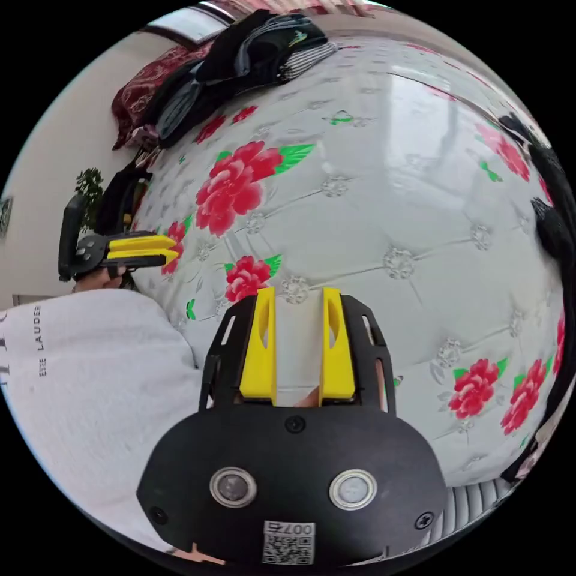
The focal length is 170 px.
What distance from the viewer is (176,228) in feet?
1.198

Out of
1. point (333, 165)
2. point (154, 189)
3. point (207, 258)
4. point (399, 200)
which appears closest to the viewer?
point (399, 200)

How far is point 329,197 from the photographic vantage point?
0.632 ft

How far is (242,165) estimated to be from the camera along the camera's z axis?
0.912 feet

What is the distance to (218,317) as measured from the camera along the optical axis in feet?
0.859

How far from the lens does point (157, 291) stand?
0.382 m

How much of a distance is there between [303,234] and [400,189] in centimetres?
13.5

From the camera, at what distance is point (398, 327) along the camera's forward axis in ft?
0.476

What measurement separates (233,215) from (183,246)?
0.538 ft

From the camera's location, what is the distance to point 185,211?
35.4 centimetres

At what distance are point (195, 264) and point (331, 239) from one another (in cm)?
26.5

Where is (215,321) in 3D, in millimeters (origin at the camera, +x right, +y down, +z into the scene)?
(-124, 48, 264)

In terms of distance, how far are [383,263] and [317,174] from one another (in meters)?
0.155

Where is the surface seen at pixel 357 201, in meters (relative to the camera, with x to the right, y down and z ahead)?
(0.083, -0.110, 0.176)

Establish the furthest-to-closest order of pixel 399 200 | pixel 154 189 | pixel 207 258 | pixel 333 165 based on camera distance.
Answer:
pixel 154 189 > pixel 207 258 > pixel 333 165 > pixel 399 200

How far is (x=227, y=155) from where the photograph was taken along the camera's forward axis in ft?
1.017

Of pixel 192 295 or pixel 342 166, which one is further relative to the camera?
pixel 192 295

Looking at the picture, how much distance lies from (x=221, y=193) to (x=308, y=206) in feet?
0.673

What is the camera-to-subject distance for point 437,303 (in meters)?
0.129

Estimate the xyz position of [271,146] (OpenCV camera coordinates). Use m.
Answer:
(-0.034, -0.283, 0.253)

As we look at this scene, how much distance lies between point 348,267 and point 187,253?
0.328 m

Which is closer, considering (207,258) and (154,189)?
(207,258)

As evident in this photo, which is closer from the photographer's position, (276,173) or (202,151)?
(276,173)
